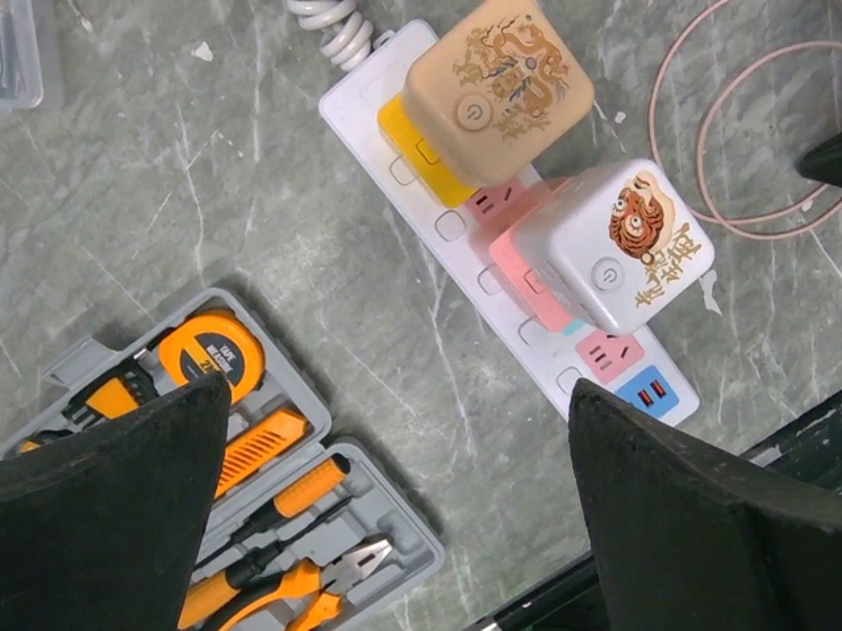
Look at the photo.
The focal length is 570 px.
[request] Do we move right or left to line up with the socket?
[reply] Right.
[request] Is the gap between the fingertips and the tan plug at (497,86) smaller than 30 cm? Write 1 for yes and 0 for no.
[reply] 1
[request] How far are you from the white plug at (616,243)? Measure from the fingertips. Measure in centimeters. Round it.
[reply] 12 cm.
[request] Forward gap along the approach axis between gripper tips and the socket? Measure in centimeters. Round it.
[reply] 15 cm.
